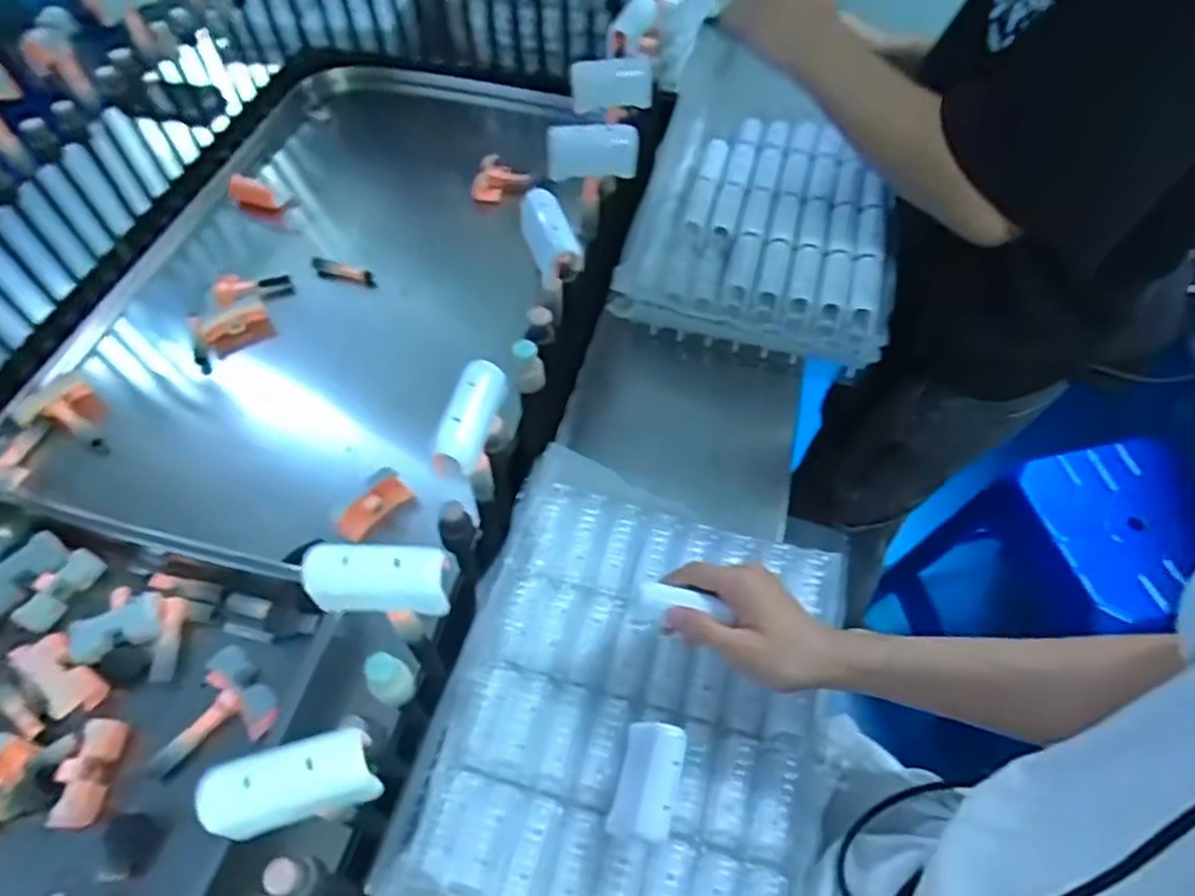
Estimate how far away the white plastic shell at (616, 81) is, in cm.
71.4
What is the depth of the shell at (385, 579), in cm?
40.7
